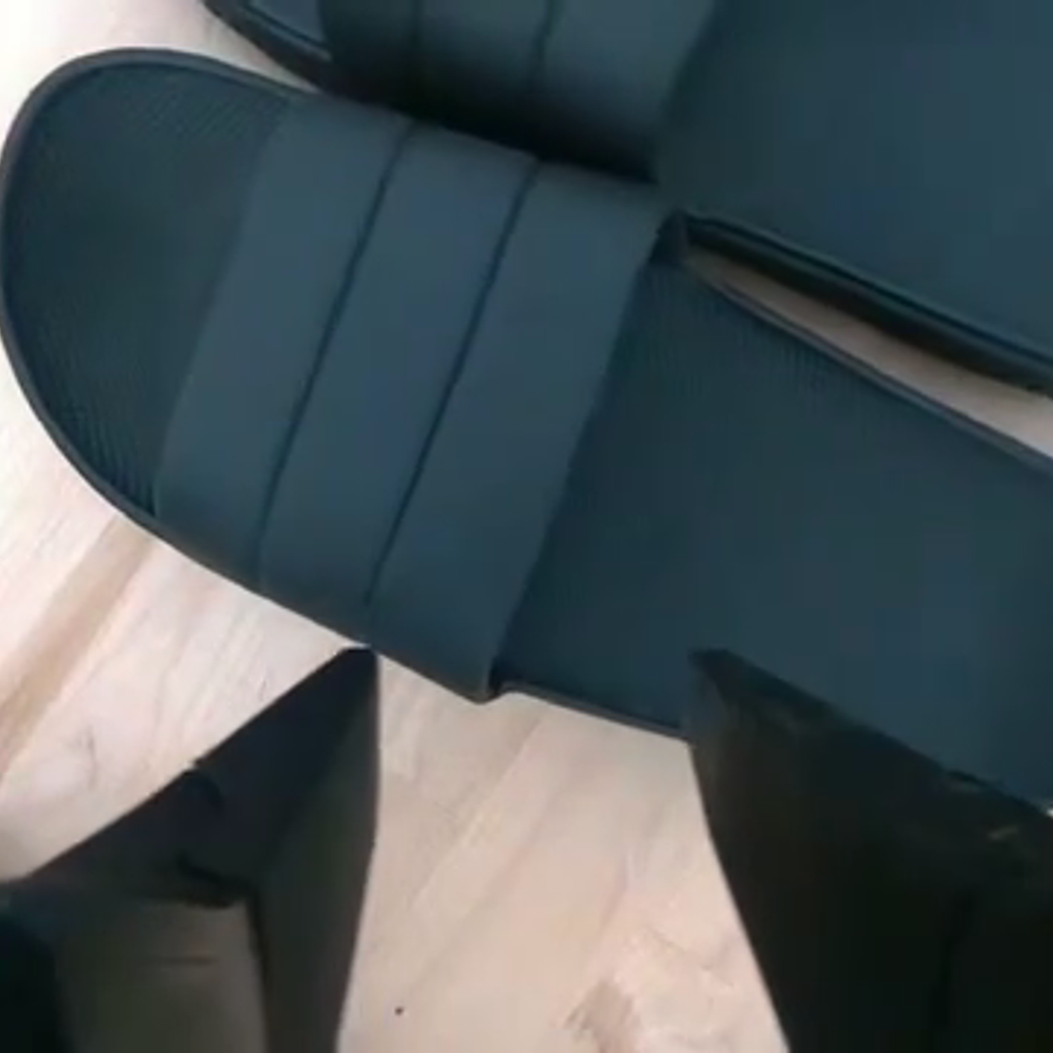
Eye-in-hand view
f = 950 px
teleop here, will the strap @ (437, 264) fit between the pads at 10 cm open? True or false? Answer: true
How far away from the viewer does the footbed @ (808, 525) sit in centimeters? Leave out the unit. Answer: 18.6
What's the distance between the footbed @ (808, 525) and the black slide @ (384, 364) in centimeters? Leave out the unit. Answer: 9.1
